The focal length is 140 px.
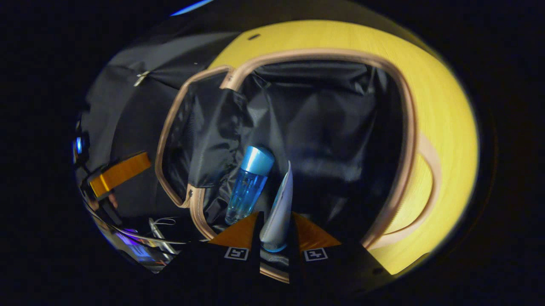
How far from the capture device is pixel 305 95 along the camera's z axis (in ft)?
0.672

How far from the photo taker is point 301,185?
7.65 inches

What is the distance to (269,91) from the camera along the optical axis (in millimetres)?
230

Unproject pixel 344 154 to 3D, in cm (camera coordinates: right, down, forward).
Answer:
(9.8, -0.4, 17.1)

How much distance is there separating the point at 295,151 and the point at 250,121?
9.8cm

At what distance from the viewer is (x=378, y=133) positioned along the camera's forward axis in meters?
0.137

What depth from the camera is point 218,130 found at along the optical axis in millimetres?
180

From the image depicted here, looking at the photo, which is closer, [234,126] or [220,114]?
[220,114]

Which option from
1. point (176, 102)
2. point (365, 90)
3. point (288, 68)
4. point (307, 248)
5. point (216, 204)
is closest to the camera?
point (307, 248)

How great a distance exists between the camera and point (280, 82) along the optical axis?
216 mm

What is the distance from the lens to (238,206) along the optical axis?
164mm

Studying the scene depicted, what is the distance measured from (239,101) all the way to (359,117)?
19.0 centimetres

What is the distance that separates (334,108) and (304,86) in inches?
2.74

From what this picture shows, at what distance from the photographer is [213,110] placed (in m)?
0.176

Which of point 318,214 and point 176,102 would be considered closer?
point 318,214

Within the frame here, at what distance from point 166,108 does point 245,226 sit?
2.431ft

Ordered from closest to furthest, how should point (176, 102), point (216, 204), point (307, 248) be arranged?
point (307, 248), point (216, 204), point (176, 102)

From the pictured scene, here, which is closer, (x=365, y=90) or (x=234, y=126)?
(x=365, y=90)

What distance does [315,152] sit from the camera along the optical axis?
19.1 centimetres

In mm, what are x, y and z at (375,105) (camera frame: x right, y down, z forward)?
(141, -81, 135)

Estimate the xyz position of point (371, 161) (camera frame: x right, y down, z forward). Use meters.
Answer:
(0.129, 0.007, 0.144)

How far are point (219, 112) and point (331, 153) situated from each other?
17.4 cm

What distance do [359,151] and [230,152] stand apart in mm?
192
